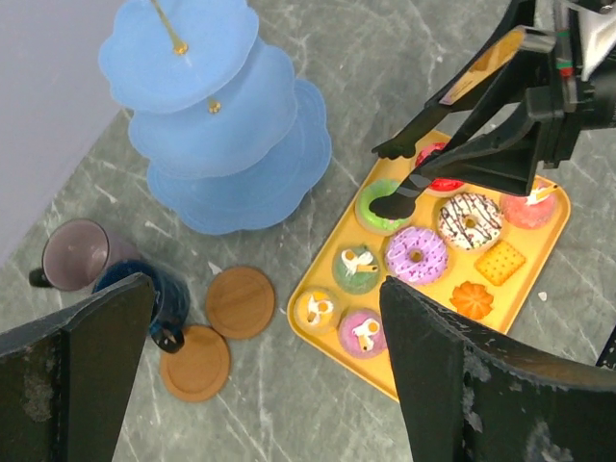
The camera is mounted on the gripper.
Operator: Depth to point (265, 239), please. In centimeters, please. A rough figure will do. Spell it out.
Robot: Fifty-four centimetres.
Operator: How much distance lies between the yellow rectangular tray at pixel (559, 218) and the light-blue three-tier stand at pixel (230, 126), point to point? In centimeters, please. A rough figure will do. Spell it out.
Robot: Thirty-nine centimetres.
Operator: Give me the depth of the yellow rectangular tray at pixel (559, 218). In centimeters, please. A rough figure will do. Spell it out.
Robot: Forty-nine centimetres.
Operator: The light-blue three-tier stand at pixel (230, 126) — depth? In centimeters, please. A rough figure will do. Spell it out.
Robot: Forty-eight centimetres.
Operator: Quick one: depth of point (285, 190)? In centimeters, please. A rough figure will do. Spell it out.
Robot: Fifty-five centimetres.
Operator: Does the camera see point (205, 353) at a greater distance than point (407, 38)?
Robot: No.
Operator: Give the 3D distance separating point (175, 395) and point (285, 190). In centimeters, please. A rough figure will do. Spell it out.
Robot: Twenty-nine centimetres.
